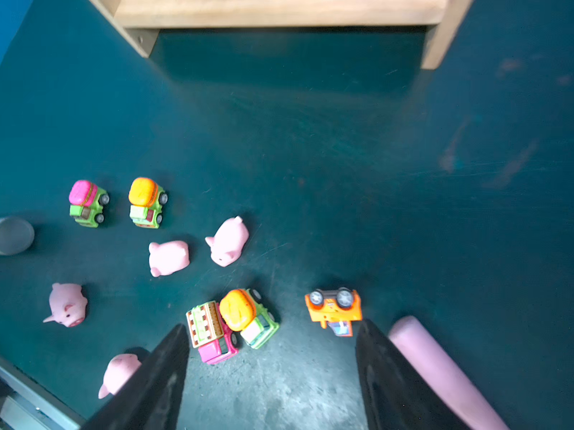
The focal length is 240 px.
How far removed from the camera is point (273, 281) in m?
0.245

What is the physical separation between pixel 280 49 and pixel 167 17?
14.2cm

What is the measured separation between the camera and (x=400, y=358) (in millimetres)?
80

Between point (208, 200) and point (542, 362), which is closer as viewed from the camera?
point (542, 362)

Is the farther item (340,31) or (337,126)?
(340,31)

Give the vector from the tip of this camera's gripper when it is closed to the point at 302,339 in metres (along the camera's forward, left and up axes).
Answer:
(0.133, -0.023, -0.062)

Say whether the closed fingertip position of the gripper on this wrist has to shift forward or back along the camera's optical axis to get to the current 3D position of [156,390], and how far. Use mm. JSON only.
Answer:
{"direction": "back", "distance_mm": 28}

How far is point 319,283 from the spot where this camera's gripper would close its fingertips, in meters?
0.146

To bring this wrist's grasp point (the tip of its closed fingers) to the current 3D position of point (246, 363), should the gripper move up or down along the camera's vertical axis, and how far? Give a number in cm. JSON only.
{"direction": "down", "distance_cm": 8.7}

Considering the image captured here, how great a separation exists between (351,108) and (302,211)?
11.9cm

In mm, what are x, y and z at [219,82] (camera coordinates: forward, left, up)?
(305, 91, 167)

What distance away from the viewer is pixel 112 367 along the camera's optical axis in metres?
0.233

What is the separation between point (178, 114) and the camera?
30.8cm

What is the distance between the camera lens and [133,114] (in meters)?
0.325

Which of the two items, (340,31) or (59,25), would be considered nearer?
(340,31)

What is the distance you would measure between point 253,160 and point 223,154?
0.040 m

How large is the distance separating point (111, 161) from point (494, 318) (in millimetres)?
447

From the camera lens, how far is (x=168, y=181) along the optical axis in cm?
29.2

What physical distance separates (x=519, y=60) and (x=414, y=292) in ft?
0.756

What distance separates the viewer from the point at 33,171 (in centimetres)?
34.4

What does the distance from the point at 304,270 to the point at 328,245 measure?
32 millimetres

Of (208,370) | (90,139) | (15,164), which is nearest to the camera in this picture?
(208,370)

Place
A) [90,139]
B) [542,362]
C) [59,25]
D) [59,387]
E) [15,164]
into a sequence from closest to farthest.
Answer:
[542,362], [59,387], [90,139], [15,164], [59,25]

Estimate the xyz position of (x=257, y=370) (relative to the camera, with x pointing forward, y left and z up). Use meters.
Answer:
(0.233, 0.029, -0.135)

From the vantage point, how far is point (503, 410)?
0.198 metres

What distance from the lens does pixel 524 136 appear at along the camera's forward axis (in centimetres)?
22.8

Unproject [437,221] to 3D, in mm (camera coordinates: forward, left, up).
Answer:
(228, -133, -5)
